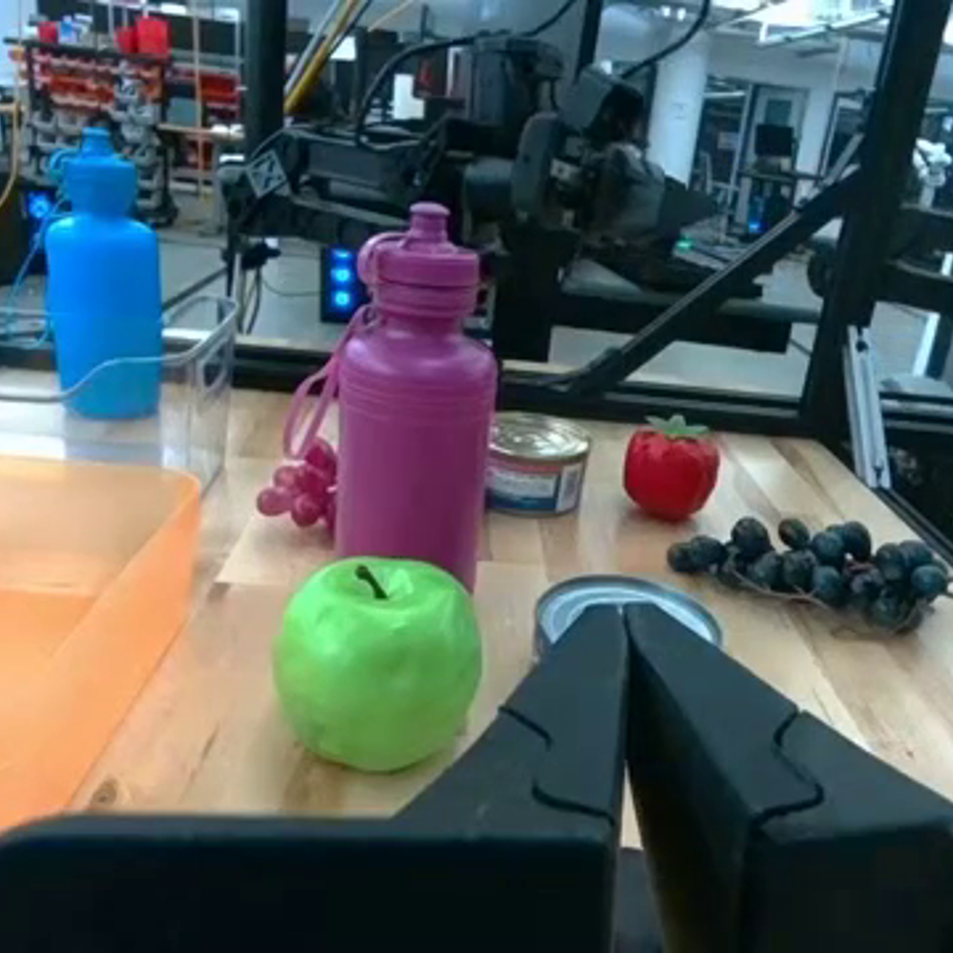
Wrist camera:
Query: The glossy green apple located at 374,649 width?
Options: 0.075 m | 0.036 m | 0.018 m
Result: 0.075 m
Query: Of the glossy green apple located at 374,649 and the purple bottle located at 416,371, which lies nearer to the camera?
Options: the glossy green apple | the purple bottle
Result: the glossy green apple
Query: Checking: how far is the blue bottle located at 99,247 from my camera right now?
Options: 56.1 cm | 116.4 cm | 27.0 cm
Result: 56.1 cm
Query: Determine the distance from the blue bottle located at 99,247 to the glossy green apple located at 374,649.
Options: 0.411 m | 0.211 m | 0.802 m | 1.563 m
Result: 0.411 m
